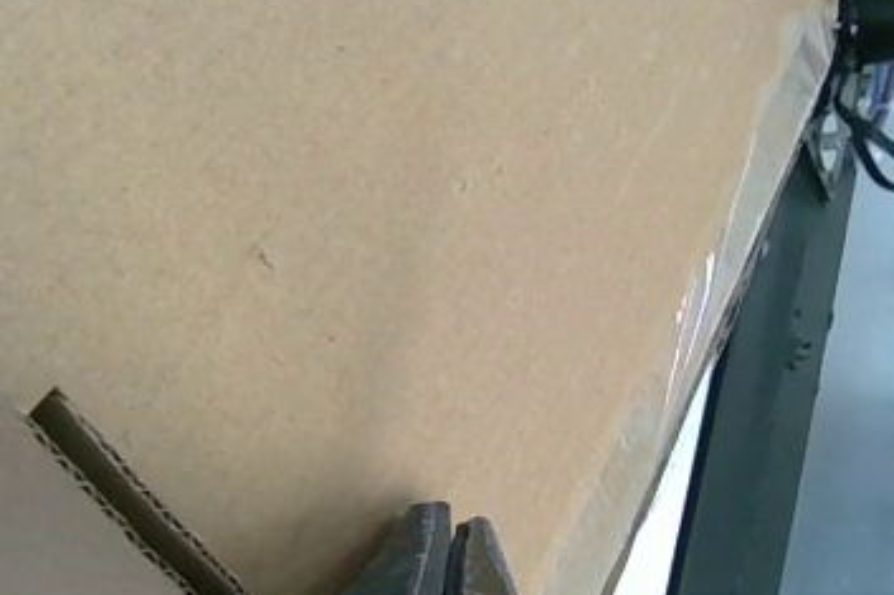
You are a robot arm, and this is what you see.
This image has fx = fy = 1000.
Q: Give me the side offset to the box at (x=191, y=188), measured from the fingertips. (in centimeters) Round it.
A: left 3 centimeters
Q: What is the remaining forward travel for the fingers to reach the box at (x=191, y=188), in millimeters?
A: 26 millimeters
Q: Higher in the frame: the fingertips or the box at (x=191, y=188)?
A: the box at (x=191, y=188)
